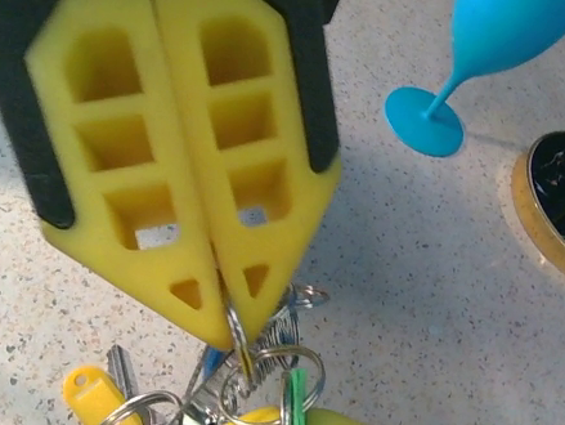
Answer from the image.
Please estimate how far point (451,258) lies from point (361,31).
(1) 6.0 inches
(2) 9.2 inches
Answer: (2) 9.2 inches
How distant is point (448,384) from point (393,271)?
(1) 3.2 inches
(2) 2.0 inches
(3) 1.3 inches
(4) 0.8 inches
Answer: (1) 3.2 inches
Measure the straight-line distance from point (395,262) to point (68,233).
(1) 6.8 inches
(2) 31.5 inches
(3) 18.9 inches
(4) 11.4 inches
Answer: (4) 11.4 inches
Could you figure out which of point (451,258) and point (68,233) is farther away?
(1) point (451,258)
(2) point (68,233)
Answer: (1) point (451,258)
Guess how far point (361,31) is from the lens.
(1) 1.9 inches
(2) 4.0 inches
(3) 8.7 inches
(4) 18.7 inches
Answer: (4) 18.7 inches
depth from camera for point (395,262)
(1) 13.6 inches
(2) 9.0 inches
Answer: (1) 13.6 inches
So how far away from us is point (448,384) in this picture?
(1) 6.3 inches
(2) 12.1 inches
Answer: (2) 12.1 inches
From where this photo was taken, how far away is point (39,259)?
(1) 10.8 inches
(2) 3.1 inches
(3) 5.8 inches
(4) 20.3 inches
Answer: (1) 10.8 inches
